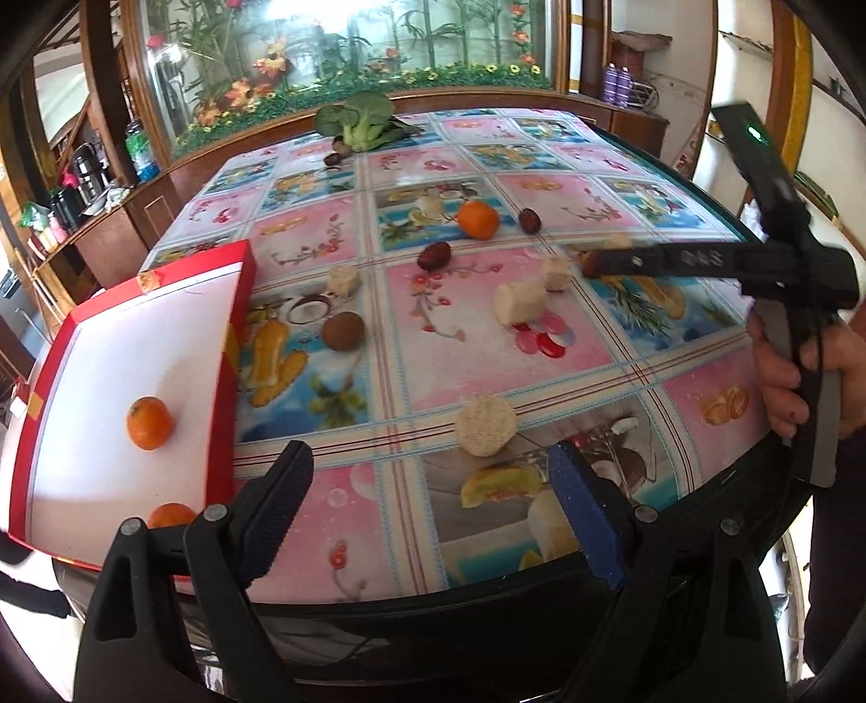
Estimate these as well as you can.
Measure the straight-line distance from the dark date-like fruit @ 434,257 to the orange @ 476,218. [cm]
5.2 cm
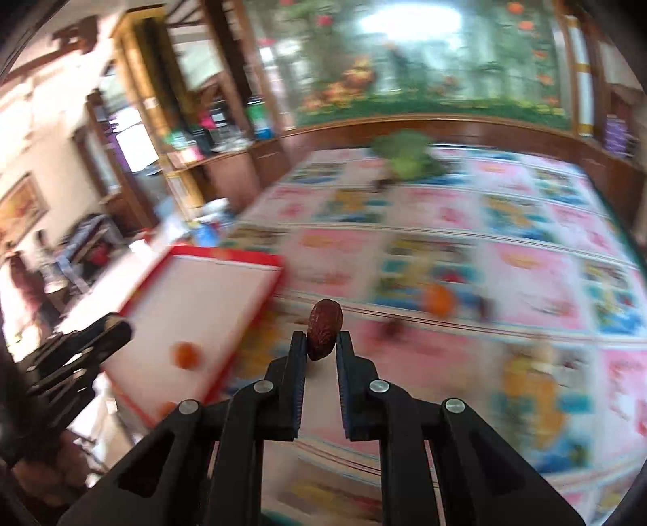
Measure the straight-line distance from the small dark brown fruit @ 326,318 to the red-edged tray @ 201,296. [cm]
27.6 cm
